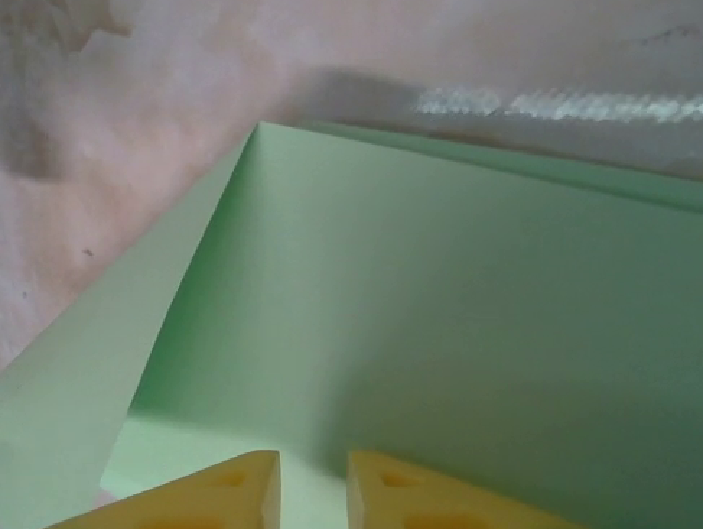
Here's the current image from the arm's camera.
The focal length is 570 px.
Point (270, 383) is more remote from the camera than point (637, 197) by 1.0 in.
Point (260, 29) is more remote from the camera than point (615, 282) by 1.3 in.
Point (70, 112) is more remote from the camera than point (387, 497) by 3.4 in.
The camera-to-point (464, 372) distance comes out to 3.3 in.
